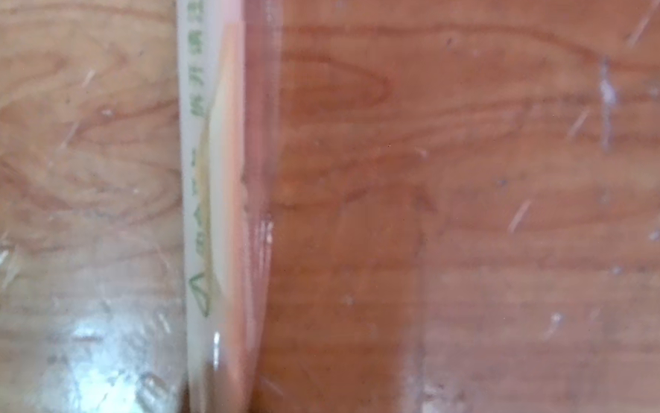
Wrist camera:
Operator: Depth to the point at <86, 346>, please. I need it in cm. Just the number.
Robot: 9.0
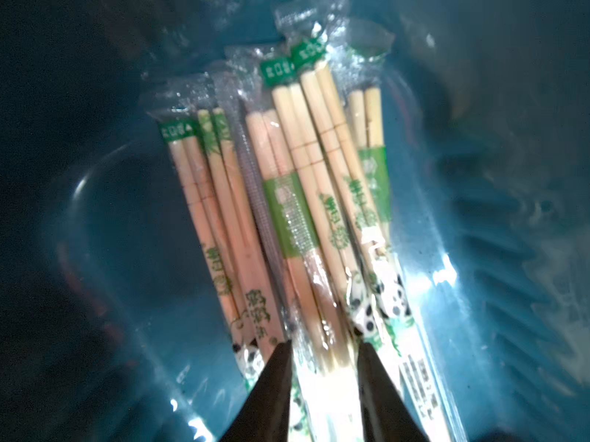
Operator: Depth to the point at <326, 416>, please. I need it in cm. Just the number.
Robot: 10.1
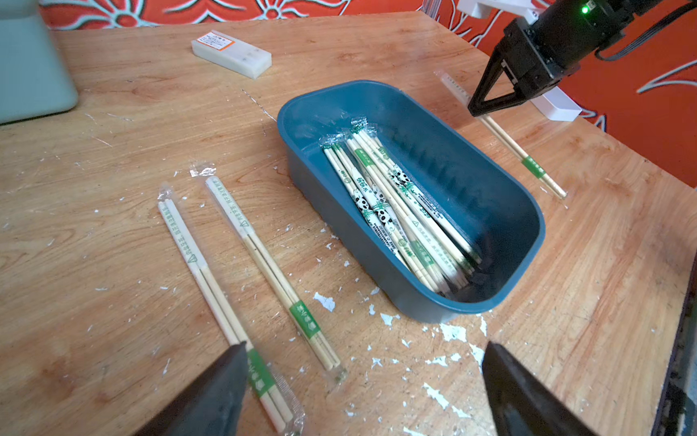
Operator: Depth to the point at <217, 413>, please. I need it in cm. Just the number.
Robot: 8.6
